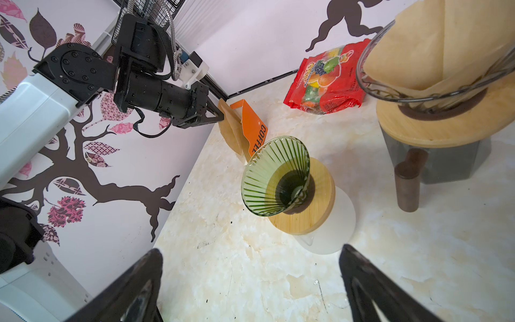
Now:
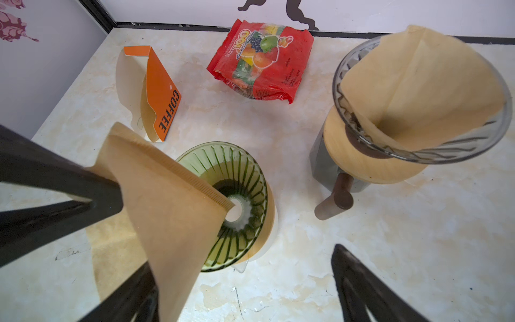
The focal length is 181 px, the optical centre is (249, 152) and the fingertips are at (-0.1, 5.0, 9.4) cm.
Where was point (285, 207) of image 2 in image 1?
[365, 204]
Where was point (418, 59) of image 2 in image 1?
[452, 13]
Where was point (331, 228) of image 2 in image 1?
[430, 224]
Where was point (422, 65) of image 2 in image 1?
[460, 15]
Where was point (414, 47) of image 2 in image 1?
[439, 6]
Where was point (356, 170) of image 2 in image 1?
[413, 137]
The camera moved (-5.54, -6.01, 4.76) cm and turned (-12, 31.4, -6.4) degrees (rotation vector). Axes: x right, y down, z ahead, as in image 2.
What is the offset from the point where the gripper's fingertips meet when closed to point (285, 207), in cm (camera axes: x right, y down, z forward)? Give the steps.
In image 1: (365, 204)
Lens distortion: small
Corrected for the turn = (365, 204) rotated by (12, -31.4, 6.4) degrees = (248, 165)
Shift in y = 165 - 207 = -42 px
Pixels from centre = 165 - 152 = 13 px
Depth = (focal length * move down - pixels from centre * move ahead) / shift = (181 * (-6.01) - 13 * 4.76) / (-42) = (-1087.81 - 61.88) / (-42) = -1149.69 / (-42) = 27.4 cm
Right of the camera: about 5.4 cm
Down from the camera: about 7.7 cm
From the fingertips = (right, down, depth) - fingertips = (5.4, 7.7, 27.4) - (-0.1, 5.0, 9.4) = (5.5, 2.7, 18.0) cm
If I closed now, would that point be between the fingertips? no
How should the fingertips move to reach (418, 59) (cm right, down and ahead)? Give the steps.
In image 1: (452, 13)
Lens distortion: small
Corrected for the turn = (452, 13) rotated by (12, -31.4, 6.4) degrees = (329, 24)
Shift in x = 329 - 418 = -89 px
Pixels from centre = 329 - 249 = 80 px
Depth = (focal length * move right - pixels from centre * move ahead) / shift = (181 * (-5.54) - 80 * 4.76) / (-89) = (-1002.74 - 380.8) / (-89) = -1383.54 / (-89) = 15.5 cm
Right of the camera: about 14.5 cm
Down from the camera: about -7.5 cm
From the fingertips = (right, down, depth) - fingertips = (14.5, -7.5, 15.5) - (-0.1, 5.0, 9.4) = (14.6, -12.5, 6.1) cm
If I closed now, would that point be between the fingertips? no
